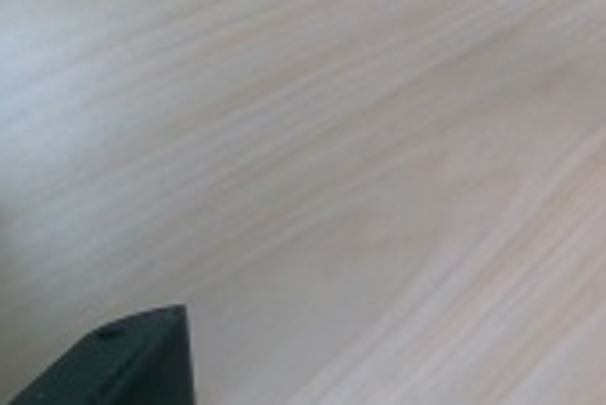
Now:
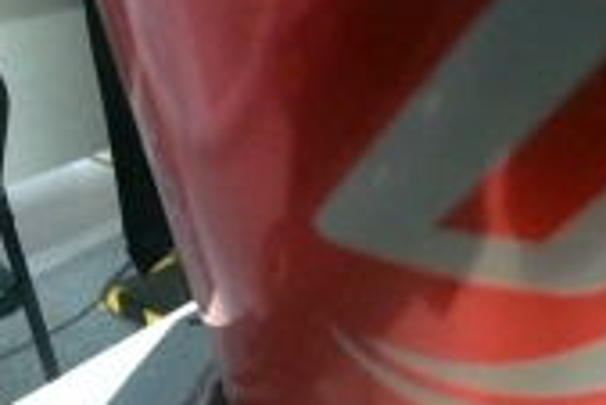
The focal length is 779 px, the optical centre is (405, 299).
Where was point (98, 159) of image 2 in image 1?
out of view
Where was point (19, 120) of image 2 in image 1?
out of view
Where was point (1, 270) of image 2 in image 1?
out of view
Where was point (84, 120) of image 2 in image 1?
out of view
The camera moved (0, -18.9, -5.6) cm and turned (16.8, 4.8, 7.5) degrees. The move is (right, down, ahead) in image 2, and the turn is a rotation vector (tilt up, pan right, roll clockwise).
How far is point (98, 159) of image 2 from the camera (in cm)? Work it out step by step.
Match in image 1: out of view, so can't triangulate
Estimated depth ≈ 184.7 cm
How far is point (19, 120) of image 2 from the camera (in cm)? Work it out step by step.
Match in image 1: out of view, so can't triangulate
Estimated depth ≈ 159.3 cm
